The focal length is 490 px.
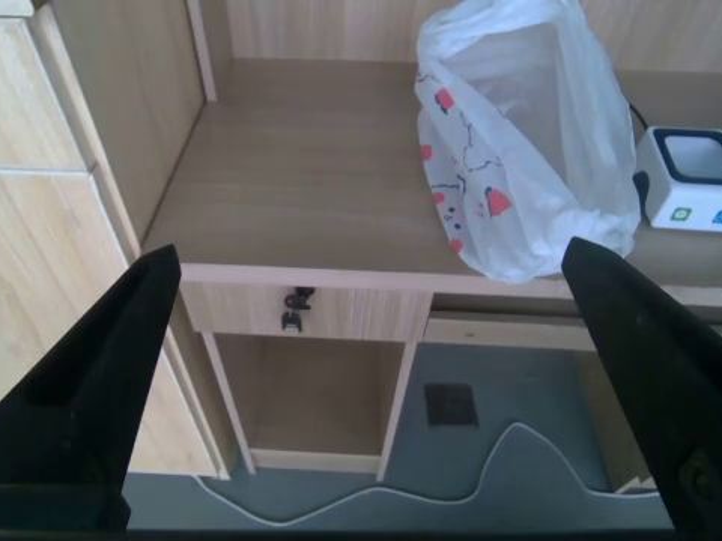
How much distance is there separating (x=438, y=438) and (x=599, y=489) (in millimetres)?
331

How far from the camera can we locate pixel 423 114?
0.61 meters

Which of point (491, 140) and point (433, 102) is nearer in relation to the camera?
point (491, 140)

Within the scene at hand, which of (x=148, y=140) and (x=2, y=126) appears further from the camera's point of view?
(x=148, y=140)

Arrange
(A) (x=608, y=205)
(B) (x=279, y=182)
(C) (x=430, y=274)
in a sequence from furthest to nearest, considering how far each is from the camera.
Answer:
(B) (x=279, y=182) → (C) (x=430, y=274) → (A) (x=608, y=205)

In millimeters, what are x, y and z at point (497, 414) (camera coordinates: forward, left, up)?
(1123, -299, -319)

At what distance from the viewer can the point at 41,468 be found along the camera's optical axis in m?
0.07

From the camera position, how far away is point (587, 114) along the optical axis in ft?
1.77

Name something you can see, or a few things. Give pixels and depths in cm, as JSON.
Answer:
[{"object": "bag", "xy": [527, 143], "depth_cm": 45.8}]

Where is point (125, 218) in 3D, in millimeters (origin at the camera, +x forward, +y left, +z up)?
(479, 234, 51)

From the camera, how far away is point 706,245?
1.901 ft

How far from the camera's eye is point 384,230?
0.55 meters

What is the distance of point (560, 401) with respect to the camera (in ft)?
3.78

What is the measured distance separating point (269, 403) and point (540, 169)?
2.425 ft

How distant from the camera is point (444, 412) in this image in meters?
1.11

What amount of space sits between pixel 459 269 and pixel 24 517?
0.48 metres

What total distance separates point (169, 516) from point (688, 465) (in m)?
1.06

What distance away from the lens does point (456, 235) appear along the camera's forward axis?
0.53 m
